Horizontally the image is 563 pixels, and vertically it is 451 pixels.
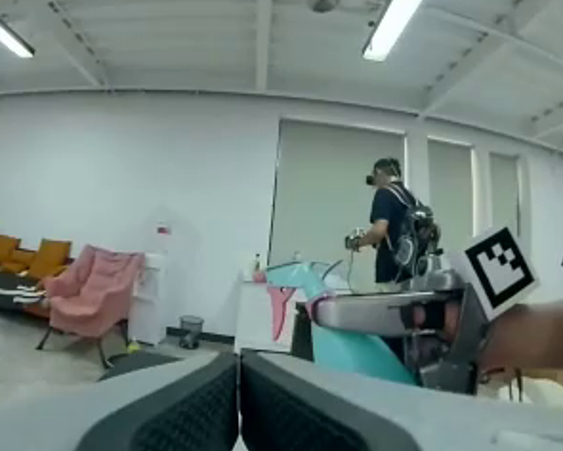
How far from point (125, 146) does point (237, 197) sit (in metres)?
1.52

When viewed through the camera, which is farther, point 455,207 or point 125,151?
point 455,207

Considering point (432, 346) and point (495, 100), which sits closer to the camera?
point (432, 346)

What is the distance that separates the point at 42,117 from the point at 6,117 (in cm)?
70.8

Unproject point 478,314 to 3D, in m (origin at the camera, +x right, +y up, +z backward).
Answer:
(0.157, -0.070, -0.208)

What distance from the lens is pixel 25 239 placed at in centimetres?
279.8

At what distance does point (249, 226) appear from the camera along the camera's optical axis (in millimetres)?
3117

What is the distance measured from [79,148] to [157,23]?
1854 millimetres

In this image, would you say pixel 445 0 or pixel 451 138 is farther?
pixel 451 138

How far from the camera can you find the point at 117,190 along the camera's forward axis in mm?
2992

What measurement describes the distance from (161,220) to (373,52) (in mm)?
2432

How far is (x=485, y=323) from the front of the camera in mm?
206

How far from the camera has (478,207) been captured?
3.54 metres

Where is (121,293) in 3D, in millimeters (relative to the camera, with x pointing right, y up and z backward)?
(-1298, -571, -2104)

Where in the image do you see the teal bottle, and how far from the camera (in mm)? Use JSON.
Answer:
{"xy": [361, 348], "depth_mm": 224}

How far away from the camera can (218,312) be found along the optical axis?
2.96 meters

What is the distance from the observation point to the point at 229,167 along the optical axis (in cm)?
315.9

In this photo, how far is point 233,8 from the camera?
6.657 feet
